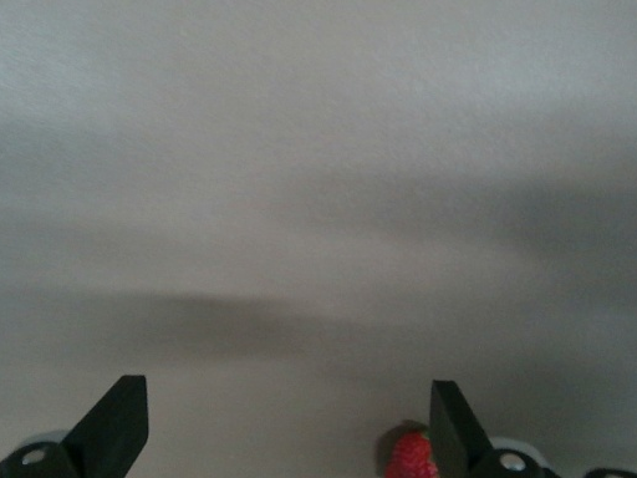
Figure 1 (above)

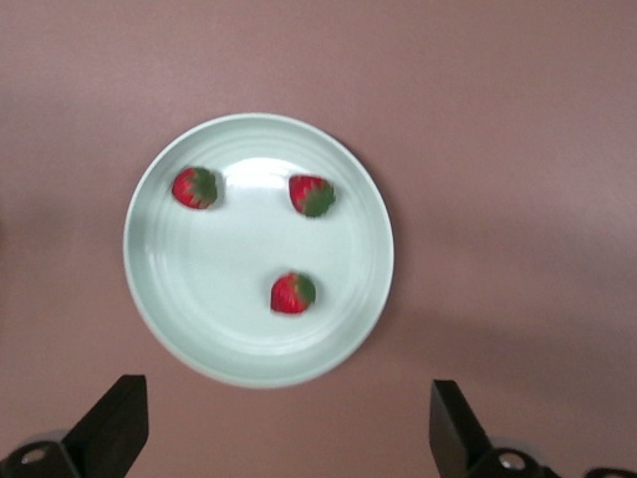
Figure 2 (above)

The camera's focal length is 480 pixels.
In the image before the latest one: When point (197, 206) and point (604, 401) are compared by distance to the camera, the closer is point (197, 206).
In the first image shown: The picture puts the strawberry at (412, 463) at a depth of 239 mm.
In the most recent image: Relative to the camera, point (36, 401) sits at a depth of 417 mm.
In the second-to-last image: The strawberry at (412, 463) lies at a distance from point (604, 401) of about 119 mm.
